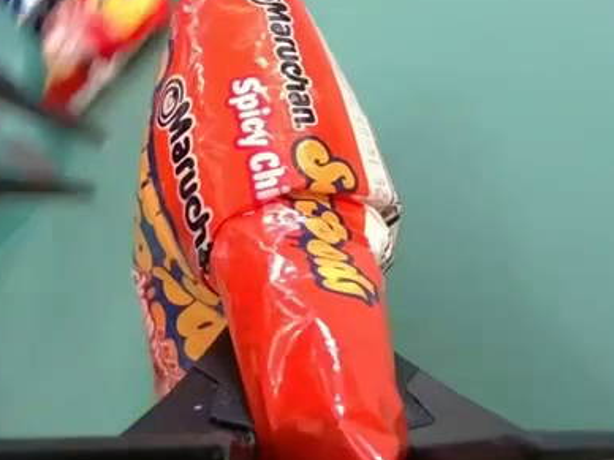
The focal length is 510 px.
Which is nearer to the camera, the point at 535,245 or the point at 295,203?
the point at 295,203

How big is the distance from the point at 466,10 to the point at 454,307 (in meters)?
0.13

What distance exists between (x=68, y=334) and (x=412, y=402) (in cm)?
24.7

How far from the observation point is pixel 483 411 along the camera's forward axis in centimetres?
6.6

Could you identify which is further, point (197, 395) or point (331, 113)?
point (331, 113)

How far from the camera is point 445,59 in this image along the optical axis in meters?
0.22

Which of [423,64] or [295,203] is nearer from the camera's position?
[295,203]

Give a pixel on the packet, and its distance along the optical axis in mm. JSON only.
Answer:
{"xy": [279, 201], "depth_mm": 78}

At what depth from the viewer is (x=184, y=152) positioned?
8.8cm

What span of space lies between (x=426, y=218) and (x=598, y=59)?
0.244ft

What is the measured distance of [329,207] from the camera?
0.260 ft

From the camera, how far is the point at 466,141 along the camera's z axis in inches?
7.54

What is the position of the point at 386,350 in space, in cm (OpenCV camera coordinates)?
(1.0, 1.5, 6.6)

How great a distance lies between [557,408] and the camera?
0.14 metres

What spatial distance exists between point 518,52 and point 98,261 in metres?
0.23

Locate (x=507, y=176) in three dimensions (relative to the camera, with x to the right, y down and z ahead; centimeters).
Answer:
(6.5, -1.7, 17.5)

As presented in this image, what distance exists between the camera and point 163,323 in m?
0.10

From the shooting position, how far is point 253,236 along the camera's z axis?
0.07m
